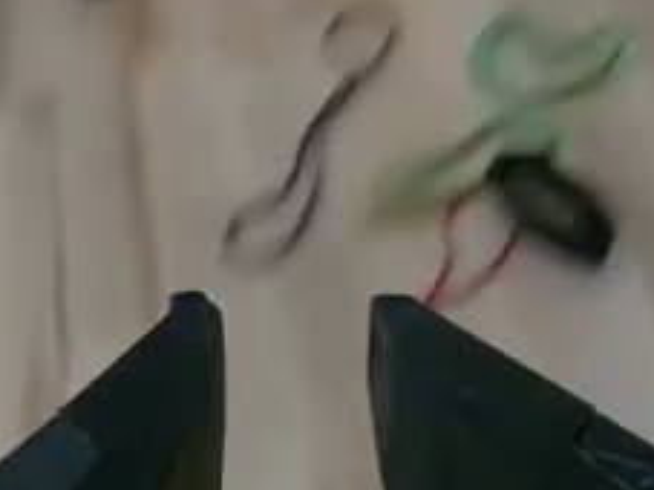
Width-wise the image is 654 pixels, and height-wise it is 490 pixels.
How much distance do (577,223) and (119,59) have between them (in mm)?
246

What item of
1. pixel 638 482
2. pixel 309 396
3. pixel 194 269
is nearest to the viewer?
pixel 638 482

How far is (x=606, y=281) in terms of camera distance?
357 millimetres

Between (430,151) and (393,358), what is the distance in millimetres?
312

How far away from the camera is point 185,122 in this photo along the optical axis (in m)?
0.439

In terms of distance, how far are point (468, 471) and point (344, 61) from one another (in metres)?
0.374

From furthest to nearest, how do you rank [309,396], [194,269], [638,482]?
[194,269] > [309,396] > [638,482]

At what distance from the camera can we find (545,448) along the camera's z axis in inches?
2.84

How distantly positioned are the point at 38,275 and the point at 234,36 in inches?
6.05

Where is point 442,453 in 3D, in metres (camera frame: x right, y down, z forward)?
(0.010, 0.018, 0.084)

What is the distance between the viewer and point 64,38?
488 mm

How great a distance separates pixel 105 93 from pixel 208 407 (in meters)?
0.400

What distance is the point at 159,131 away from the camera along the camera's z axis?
439 mm

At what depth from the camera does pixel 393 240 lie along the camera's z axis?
0.384 metres

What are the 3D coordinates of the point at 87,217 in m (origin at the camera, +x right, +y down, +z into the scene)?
(-0.111, -0.013, 0.420)

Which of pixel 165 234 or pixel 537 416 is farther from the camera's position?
pixel 165 234

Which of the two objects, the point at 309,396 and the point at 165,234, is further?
the point at 165,234

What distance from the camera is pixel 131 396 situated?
7.8 cm

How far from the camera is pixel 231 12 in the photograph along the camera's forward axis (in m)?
0.470

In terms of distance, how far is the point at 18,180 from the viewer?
17.38 inches

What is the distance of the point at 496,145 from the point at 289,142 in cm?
9.0

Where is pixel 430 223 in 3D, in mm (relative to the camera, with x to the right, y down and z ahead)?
(40, -9, 384)

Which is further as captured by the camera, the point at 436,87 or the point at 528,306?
the point at 436,87
